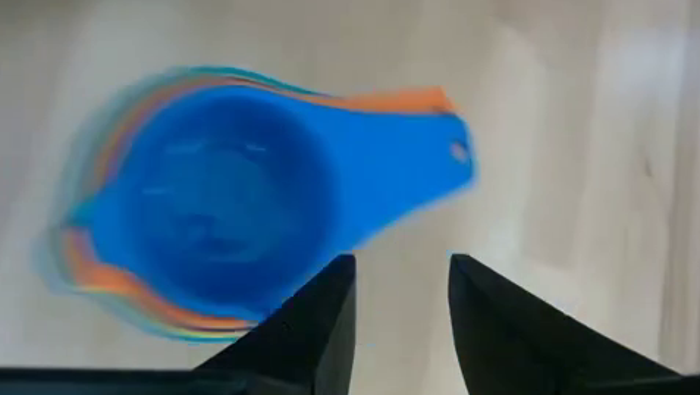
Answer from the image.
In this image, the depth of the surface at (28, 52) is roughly 17.2 centimeters.
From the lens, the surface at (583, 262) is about 29.5 centimeters away.
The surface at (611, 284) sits 30.6 centimeters from the camera.
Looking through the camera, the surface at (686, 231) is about 34.9 centimeters away.
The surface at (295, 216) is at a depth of 15.7 centimeters.
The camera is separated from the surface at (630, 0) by 33.9 centimeters.
